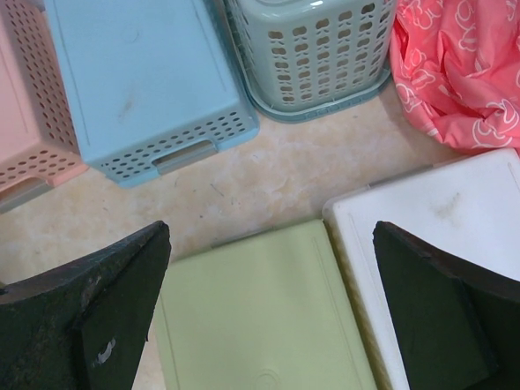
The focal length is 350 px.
<question>How far in front of the end effector tip, along its axis, is the large container at column 159, row 102, in inches? Roughly is fine. Format: JSON</question>
<answer>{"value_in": 9}</answer>
<question>What's the sideways correction so the jaws line up with the large container at column 159, row 102, in inches? Roughly is fine. Format: JSON Count left as positive.</question>
<answer>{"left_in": 5}</answer>
